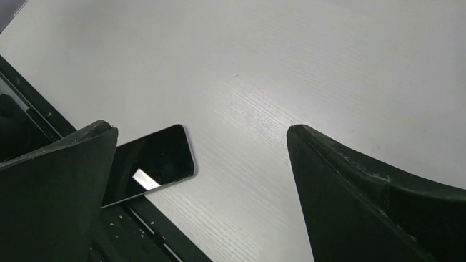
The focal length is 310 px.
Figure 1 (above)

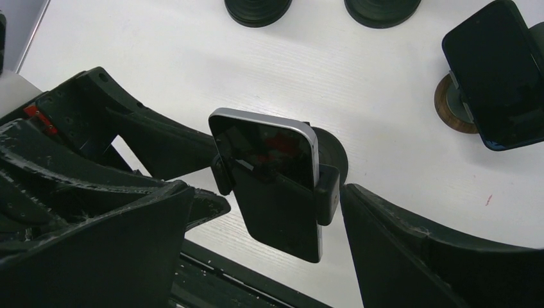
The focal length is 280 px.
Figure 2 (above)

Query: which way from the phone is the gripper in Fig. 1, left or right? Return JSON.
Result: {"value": "right"}
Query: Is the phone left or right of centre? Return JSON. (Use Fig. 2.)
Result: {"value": "right"}
